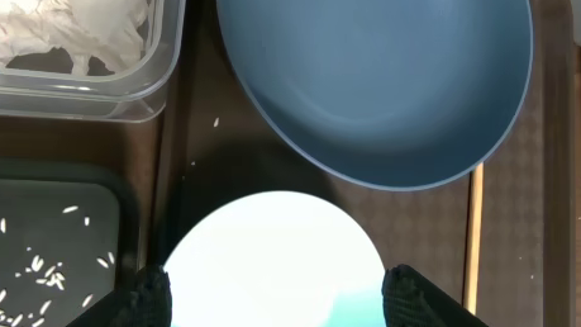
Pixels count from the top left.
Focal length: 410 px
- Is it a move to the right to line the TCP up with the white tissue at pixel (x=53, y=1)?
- No
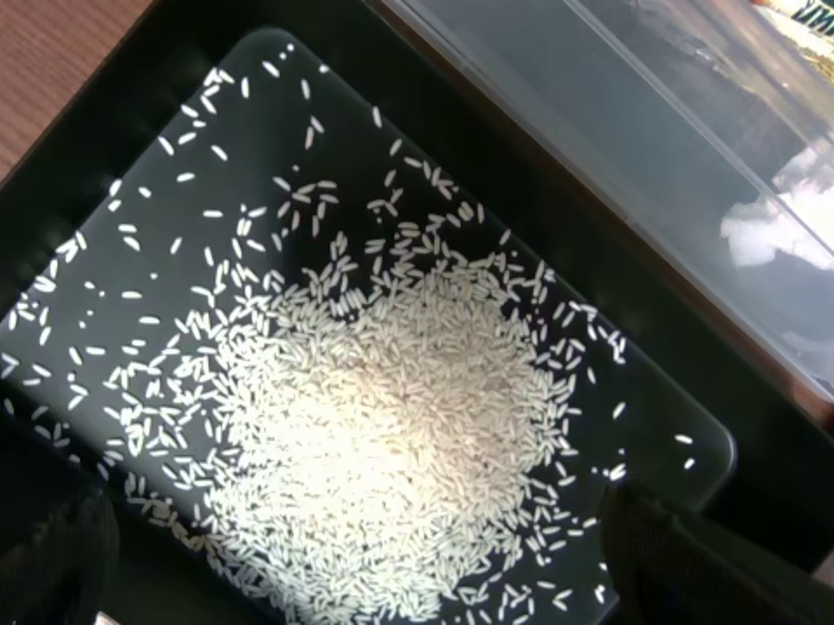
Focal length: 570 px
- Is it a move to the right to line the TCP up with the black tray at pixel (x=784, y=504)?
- Yes
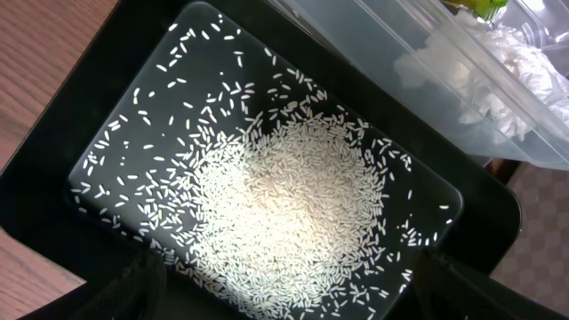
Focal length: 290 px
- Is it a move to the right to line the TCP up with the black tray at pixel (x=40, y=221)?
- No
